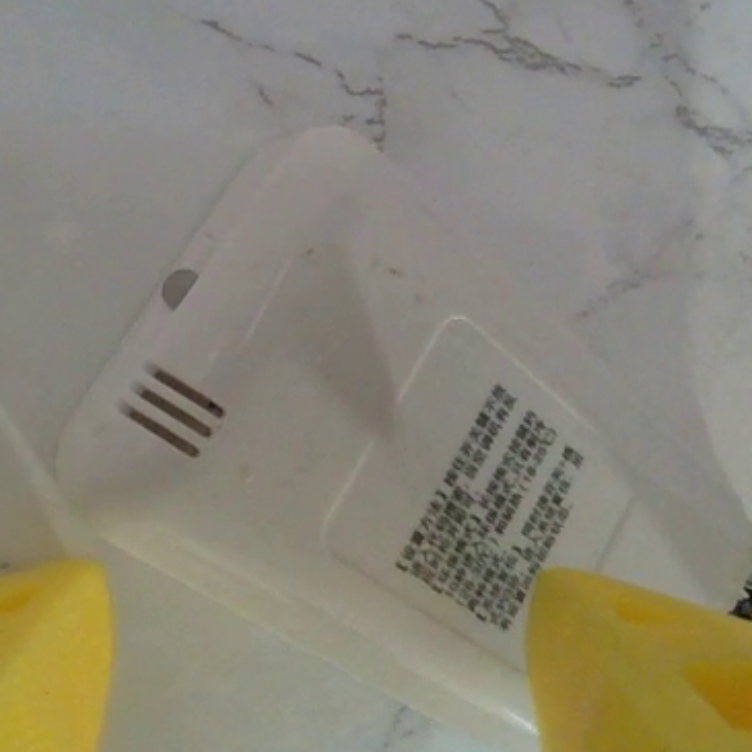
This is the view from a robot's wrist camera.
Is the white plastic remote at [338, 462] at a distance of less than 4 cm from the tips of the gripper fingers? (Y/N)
Y

